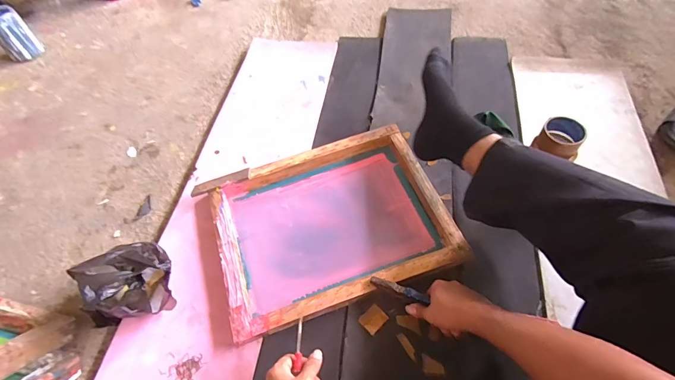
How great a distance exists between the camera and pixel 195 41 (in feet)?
3.86

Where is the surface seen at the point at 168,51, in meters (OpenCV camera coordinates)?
(-0.537, -0.441, 1.157)

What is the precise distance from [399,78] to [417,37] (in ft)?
0.61

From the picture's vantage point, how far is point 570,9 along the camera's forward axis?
45.17 inches

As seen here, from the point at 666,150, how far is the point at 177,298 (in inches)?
41.98

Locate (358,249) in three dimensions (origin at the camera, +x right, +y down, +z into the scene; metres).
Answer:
(0.043, 0.121, 0.737)

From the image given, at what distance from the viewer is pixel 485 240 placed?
707 mm

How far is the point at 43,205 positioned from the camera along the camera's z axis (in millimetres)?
851

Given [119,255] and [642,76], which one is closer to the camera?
[119,255]

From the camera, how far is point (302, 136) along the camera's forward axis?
0.91 m

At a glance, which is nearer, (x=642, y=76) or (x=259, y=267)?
(x=259, y=267)

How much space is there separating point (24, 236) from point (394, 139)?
0.86 metres

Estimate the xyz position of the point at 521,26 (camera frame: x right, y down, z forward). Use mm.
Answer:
(568, -504, 1122)

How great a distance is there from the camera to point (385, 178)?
81.9cm

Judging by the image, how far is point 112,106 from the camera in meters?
1.02

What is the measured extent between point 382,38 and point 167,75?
2.164ft

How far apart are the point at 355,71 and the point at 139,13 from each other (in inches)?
32.39

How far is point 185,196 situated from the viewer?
0.82 meters

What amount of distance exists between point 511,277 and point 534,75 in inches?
23.24

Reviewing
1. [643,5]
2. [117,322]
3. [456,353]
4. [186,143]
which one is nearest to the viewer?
[456,353]

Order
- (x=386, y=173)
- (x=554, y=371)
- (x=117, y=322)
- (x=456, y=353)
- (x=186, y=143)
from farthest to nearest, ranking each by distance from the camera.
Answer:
(x=186, y=143) > (x=386, y=173) > (x=117, y=322) > (x=456, y=353) > (x=554, y=371)

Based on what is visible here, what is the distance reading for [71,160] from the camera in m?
0.92

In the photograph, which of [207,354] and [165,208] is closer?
[207,354]
